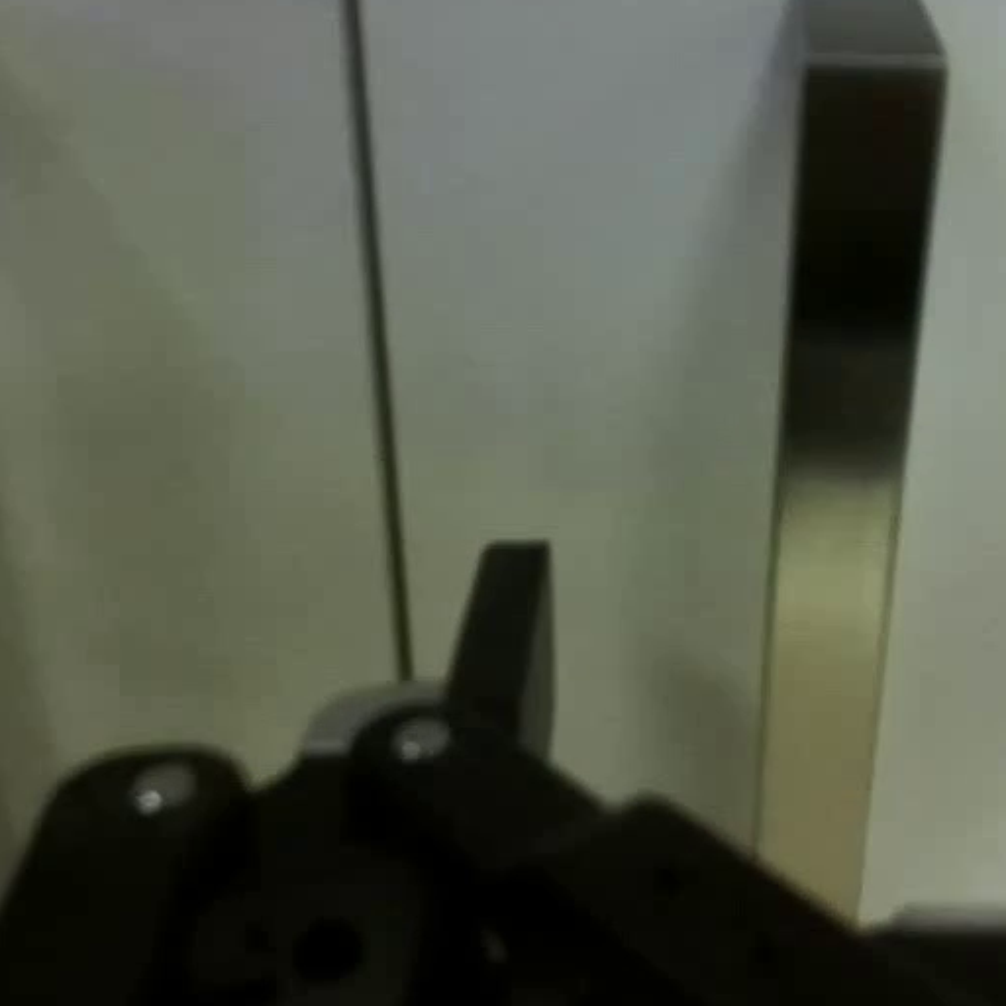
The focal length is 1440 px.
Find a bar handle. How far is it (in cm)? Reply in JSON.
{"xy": [852, 448], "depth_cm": 14.0}
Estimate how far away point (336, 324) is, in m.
0.167
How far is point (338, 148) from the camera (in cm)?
15.6
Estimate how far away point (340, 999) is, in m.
0.116
